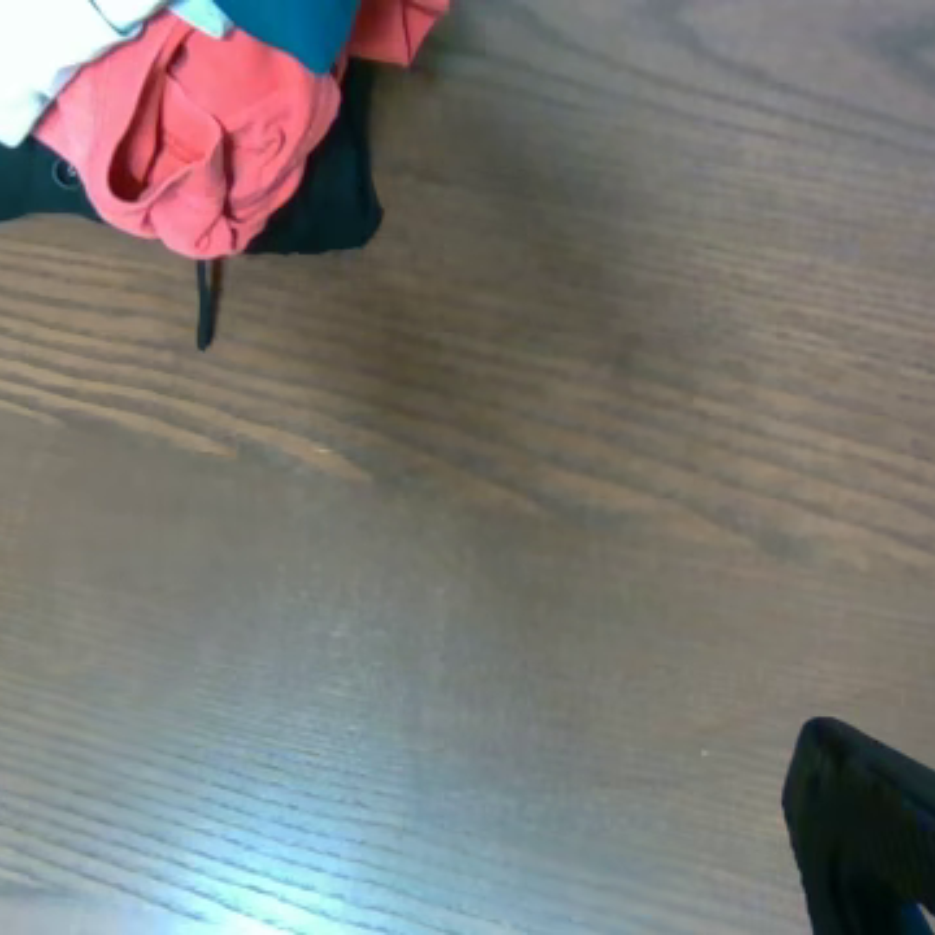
Query: Find how much the crumpled red garment seen at column 193, row 144 is above or below the end effector axis, per the wrist camera. No need to be exact. Reply in plain English.
Result: A correction of 2 inches up.
Query: State whether the crumpled red garment seen at column 193, row 144 appears left or right of the gripper. Reply in plain English.
Result: It's left for the crumpled red garment seen at column 193, row 144.
Query: The crumpled red garment seen at column 193, row 144: still ahead of the fingertips after they advance 5 inches in the direction they face? Answer yes or no.
Result: Yes.
